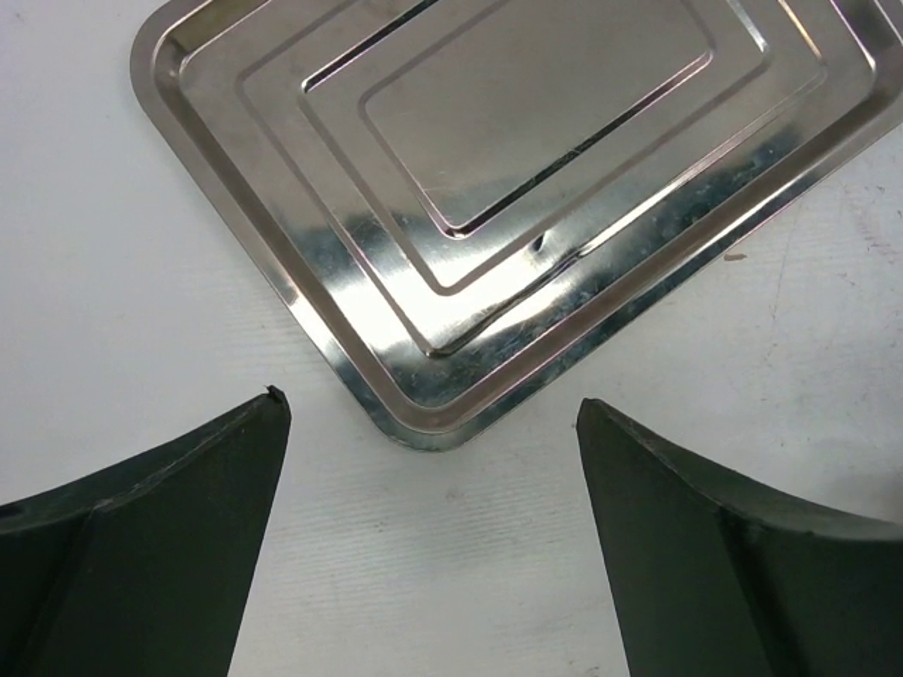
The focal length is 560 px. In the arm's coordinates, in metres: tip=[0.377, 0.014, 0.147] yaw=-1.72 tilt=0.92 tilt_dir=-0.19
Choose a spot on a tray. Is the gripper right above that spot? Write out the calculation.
Tray: pixel (466, 212)
Going straight down, the gripper lands at: (426, 387)
Error right in the image ≈ 0.019 m
Error up in the image ≈ 0.090 m
Image right, in the arm's axes = (cos(yaw), sin(yaw)) = (cos(-1.72), sin(-1.72)) = (-0.149, -0.989)
Image up, in the arm's axes = (-sin(yaw), cos(yaw)) = (0.989, -0.149)
Move = error right × image right + error up × image up = 0.019 × (-0.149, -0.989) + 0.090 × (0.989, -0.149) = (0.086, -0.032) m
Goal = tip + move = (0.377, 0.014) + (0.086, -0.032) = (0.463, -0.018) m
Distance to move = √(0.086² + (-0.032)²) = 0.092 m
Lined up (within 0.02 m)? 0.092 ≥ 0.02, so no
